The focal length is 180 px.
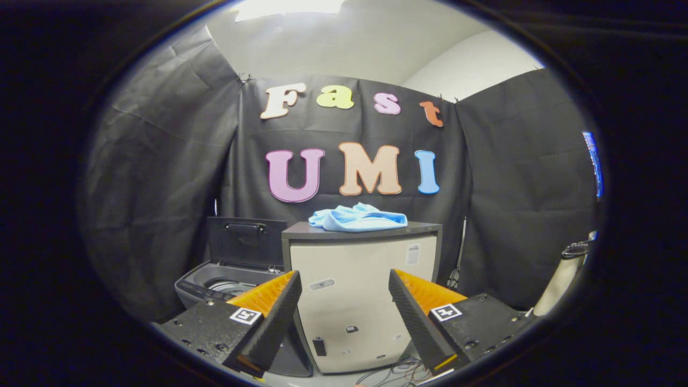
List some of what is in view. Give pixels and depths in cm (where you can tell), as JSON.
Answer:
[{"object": "dark cap", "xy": [575, 249]}, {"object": "white cabinet", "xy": [365, 301], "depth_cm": 35.8}, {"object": "small grey top-loading washing machine", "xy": [226, 282], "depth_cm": 48.3}, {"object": "crumpled light-blue cloth", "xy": [357, 217], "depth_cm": 41.2}]

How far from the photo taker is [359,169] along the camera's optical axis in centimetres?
89.3

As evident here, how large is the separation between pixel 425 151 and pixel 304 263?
99.6 centimetres

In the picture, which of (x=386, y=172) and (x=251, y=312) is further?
(x=386, y=172)

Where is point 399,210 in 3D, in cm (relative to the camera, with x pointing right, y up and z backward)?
(26.8, -6.4, -92.0)

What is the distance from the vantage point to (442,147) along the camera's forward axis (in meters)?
1.024

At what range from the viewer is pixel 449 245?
1002mm

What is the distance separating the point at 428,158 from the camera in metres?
0.981

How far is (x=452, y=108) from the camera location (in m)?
1.105

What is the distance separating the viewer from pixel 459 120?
3.568ft

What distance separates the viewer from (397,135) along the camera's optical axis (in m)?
0.965

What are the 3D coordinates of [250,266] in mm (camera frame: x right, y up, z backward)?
(-386, -295, -569)

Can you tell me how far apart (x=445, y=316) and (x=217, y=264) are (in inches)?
30.21

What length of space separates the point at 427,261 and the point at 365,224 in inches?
7.93

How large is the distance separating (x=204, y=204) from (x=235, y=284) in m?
0.430

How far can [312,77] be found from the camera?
93.4cm

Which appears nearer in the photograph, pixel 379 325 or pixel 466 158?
pixel 379 325

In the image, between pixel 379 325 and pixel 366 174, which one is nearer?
pixel 379 325
